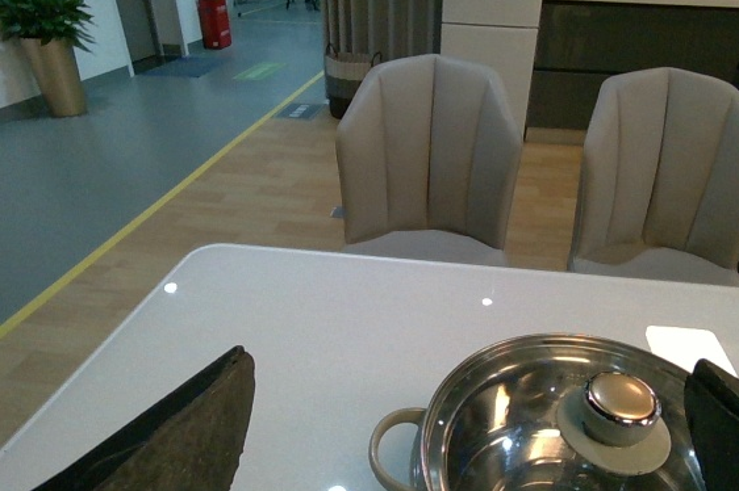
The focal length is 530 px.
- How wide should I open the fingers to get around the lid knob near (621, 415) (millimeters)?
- Maybe 45 mm.
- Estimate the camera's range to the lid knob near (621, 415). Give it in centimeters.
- 31.0 cm or so.
